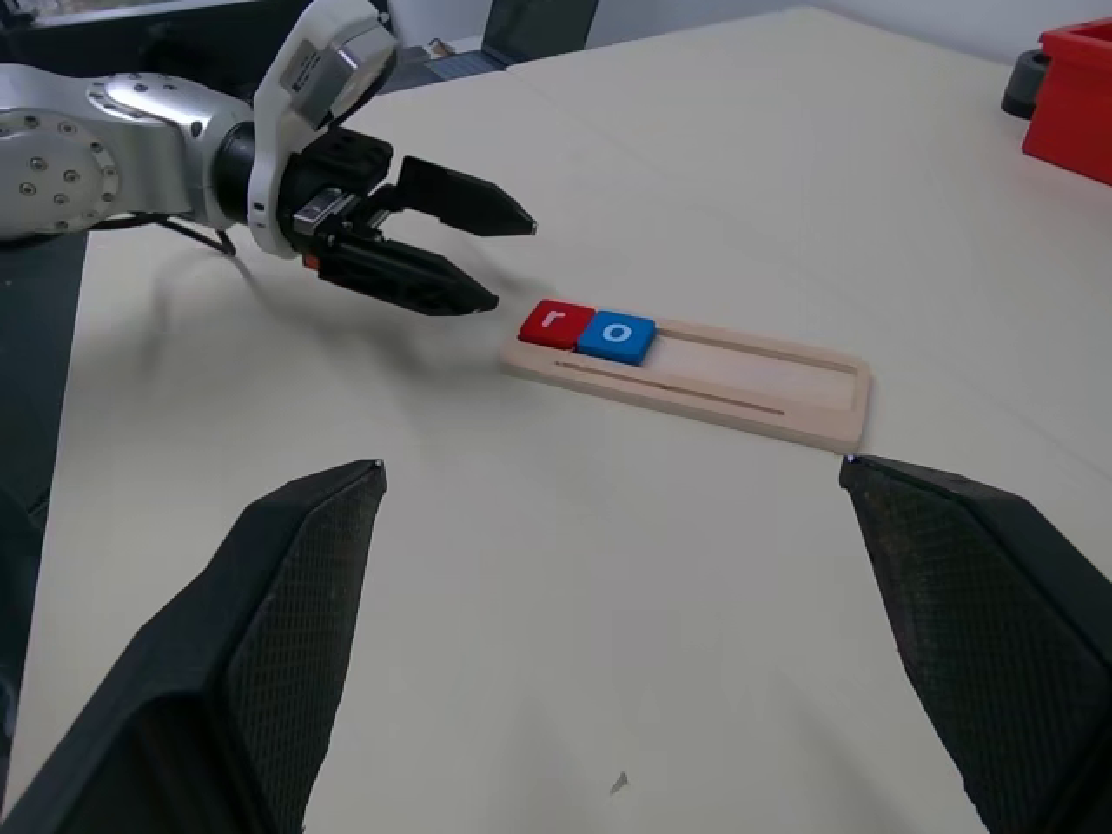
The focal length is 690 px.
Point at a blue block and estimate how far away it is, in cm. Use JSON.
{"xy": [615, 337], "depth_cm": 32.8}
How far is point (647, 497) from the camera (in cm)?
26.8
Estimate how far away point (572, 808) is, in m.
0.184
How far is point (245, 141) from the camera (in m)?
0.306
